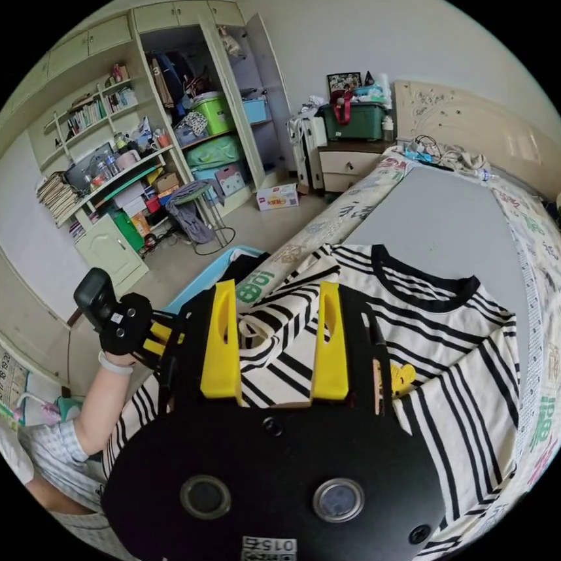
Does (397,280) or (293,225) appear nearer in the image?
(397,280)

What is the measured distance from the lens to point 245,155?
6.143 feet

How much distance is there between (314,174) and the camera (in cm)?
185.5

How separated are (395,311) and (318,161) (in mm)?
1929

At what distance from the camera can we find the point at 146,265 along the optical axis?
6.331 ft

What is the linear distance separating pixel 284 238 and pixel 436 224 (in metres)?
1.26

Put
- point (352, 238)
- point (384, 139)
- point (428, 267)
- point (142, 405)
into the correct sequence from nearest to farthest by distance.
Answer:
point (142, 405) < point (428, 267) < point (352, 238) < point (384, 139)

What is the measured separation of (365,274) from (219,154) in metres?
2.28

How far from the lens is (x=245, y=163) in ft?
7.22

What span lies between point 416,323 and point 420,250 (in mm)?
220

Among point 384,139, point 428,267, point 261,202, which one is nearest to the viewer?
point 428,267

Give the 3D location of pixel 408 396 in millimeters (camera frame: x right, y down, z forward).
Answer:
(174, 154, 185)

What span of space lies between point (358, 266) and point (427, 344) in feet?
0.69

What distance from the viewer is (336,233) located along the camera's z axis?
527 mm

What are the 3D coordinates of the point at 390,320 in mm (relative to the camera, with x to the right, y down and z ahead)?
(188, 66, 280)

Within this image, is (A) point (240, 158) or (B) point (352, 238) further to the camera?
(A) point (240, 158)

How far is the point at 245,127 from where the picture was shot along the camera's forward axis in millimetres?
1741

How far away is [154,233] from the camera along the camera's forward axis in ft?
7.06

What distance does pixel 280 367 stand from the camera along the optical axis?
0.879 ft

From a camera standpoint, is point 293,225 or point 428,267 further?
point 293,225

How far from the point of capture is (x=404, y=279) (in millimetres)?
331

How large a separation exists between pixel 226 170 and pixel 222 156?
0.22 m

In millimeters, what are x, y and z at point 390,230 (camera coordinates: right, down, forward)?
(306, -140, 455)
